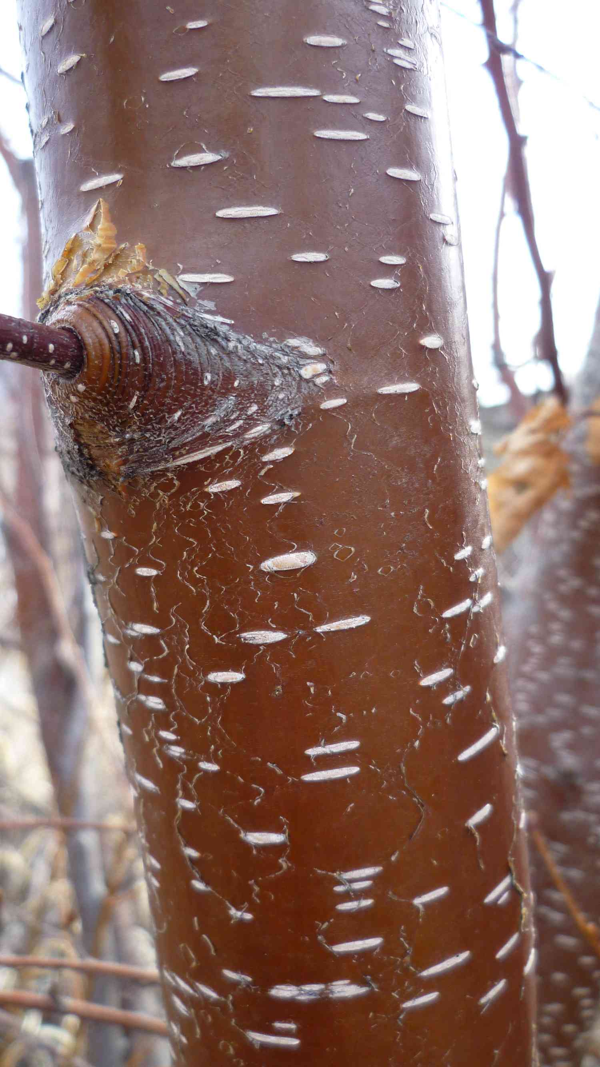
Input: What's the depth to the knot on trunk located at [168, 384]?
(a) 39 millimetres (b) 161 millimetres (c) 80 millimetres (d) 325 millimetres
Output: b
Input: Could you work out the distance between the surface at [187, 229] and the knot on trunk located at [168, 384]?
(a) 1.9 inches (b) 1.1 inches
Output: b
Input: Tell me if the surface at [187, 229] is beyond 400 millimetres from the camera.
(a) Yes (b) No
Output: b
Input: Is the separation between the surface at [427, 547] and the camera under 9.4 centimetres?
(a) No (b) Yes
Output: a
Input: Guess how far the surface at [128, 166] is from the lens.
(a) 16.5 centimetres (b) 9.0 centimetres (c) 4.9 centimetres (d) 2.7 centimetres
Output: a
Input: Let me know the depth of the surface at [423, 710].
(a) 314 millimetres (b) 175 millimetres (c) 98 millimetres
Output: b
